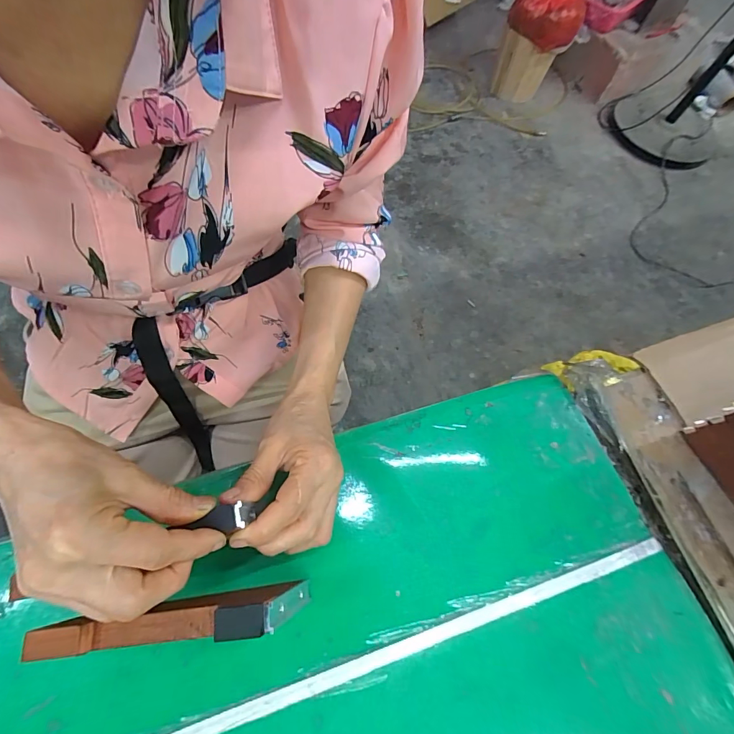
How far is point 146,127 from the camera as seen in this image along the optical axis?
0.15 metres

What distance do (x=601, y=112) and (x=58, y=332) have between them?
205.8 centimetres

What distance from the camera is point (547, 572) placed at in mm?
312

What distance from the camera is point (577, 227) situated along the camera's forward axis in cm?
139.3

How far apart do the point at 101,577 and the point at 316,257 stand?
0.28 meters

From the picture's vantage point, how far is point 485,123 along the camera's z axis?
5.018 feet

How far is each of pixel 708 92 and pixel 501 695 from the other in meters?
2.31

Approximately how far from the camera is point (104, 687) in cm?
25.8

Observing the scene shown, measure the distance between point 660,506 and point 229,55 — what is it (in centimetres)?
42.3

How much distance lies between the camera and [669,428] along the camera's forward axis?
1.219ft

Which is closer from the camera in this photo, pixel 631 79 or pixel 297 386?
pixel 297 386

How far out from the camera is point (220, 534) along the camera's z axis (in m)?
0.23

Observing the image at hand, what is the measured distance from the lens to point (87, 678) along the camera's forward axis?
259mm

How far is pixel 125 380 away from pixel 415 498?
302mm

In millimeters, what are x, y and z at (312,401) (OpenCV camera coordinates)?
(-43, 25, 301)

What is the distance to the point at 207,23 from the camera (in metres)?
0.14

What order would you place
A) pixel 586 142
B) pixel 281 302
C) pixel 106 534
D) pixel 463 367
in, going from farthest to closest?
pixel 586 142 > pixel 463 367 > pixel 281 302 > pixel 106 534

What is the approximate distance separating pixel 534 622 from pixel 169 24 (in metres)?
0.41

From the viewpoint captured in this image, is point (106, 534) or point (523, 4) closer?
point (106, 534)

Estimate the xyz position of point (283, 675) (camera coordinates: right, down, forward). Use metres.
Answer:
(-0.057, 0.205, 0.270)

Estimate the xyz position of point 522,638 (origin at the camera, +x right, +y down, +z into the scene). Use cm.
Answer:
(10.9, 19.2, 29.6)

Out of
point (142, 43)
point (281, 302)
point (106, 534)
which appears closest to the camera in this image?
point (142, 43)

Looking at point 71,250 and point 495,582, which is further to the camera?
point 495,582
